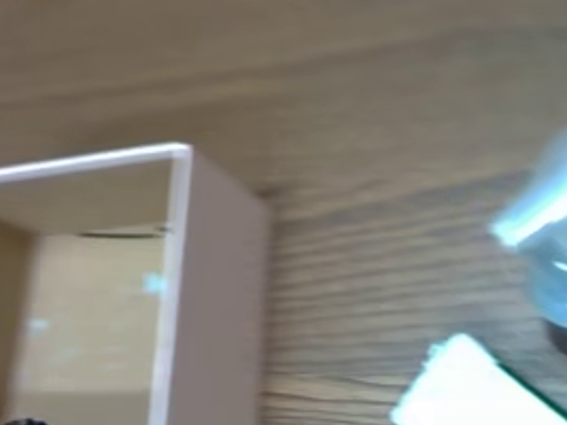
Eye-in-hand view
point <302, 1>/point <455, 381> closer to camera - point <455, 381>
point <362, 409> depth - 38.0 centimetres
viewer distance to point <49, 196> - 43.4 centimetres
range to point <15, 77> - 59.4 centimetres
depth of point <368, 294> - 40.0 centimetres
